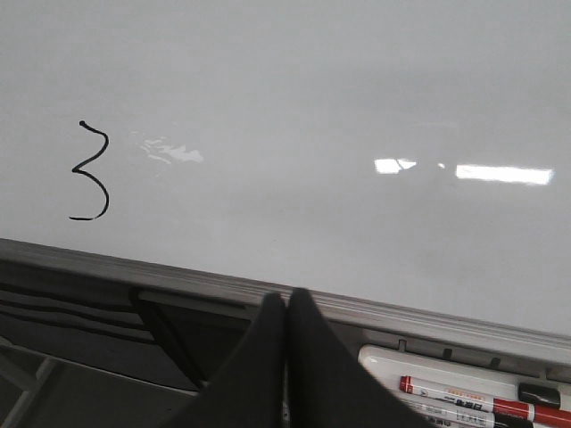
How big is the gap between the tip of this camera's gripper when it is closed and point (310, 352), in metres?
0.035

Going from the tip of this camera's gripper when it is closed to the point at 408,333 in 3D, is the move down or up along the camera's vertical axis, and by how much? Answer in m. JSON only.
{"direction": "down", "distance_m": 0.056}

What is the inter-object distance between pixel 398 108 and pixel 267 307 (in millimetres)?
202

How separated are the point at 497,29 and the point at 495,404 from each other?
0.321 m

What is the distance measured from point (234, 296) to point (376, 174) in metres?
0.142

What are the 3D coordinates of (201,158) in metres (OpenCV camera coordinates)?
(-0.065, -0.034, 0.322)

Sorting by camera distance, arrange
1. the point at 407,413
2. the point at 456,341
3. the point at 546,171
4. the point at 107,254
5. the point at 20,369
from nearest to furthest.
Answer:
the point at 407,413, the point at 546,171, the point at 456,341, the point at 107,254, the point at 20,369

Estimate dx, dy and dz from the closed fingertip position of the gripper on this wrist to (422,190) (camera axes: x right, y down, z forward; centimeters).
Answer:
(8.4, -4.1, 16.2)

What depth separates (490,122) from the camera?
10.16 inches

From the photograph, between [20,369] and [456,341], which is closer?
[456,341]

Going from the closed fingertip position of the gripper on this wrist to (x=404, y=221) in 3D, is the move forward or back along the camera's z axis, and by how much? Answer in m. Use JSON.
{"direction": "forward", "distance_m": 0.171}

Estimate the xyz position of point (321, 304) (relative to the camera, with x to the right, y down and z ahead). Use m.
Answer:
(0.023, 0.072, 0.316)

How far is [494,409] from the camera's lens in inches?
15.42

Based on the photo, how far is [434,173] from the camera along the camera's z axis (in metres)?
0.275

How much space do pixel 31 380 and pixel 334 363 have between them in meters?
1.308

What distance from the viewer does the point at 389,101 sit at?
271mm

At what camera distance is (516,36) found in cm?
24.3

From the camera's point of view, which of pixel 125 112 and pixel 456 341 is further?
pixel 125 112

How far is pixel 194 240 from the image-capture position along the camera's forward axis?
341mm

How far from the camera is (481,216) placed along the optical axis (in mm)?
273

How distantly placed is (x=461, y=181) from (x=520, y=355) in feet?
0.386

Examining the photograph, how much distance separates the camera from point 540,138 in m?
0.253

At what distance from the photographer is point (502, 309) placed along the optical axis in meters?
0.283

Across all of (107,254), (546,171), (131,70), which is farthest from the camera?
(107,254)

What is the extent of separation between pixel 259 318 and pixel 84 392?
50.86 inches

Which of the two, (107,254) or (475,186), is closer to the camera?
(475,186)

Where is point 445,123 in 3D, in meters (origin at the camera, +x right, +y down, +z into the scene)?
(0.095, -0.049, 0.265)
